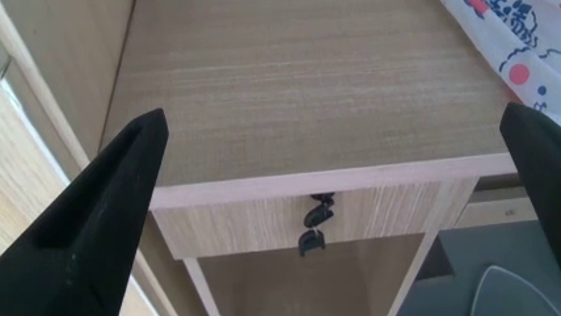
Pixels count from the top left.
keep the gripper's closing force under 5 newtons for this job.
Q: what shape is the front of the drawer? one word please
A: rectangular
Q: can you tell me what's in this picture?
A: two black gripper fingers are over a piece of light wood furniture with a drawer, and some patterned fabric is at the top right.
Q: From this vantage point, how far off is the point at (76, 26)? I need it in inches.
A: Approximately 12.4 inches
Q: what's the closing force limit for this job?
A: under 5 newtons
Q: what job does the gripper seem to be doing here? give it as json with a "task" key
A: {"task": "possibly reaching for the black key-like piece on the front of the furniture"}
